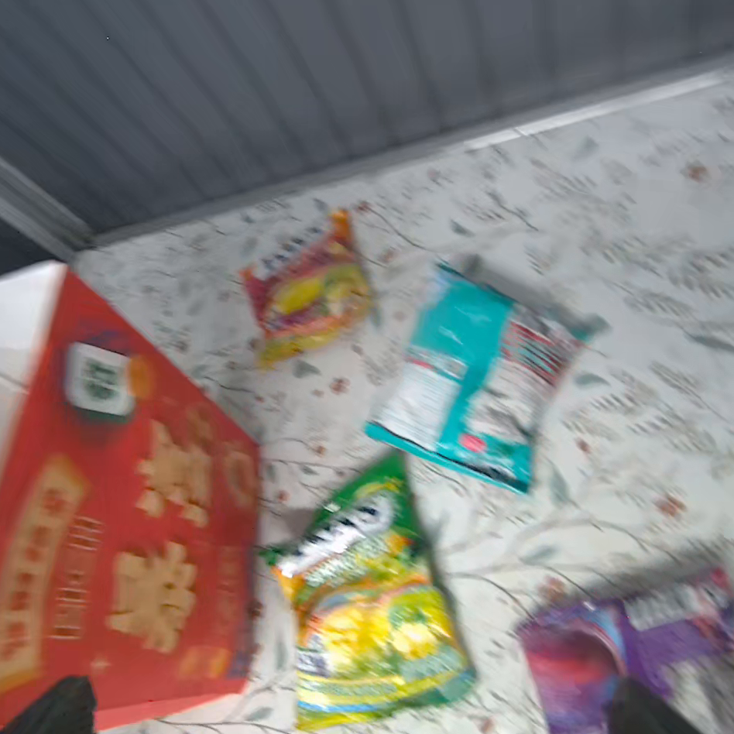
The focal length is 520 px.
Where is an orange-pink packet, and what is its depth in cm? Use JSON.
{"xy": [304, 300], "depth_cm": 49.9}
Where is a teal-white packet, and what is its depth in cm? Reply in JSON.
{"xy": [479, 373], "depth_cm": 39.6}
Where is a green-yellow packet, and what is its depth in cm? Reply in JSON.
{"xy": [371, 608], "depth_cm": 37.3}
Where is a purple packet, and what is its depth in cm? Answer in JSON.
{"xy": [639, 641], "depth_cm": 28.7}
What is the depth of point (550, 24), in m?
0.44
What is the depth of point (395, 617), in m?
0.37
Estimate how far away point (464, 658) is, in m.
0.36
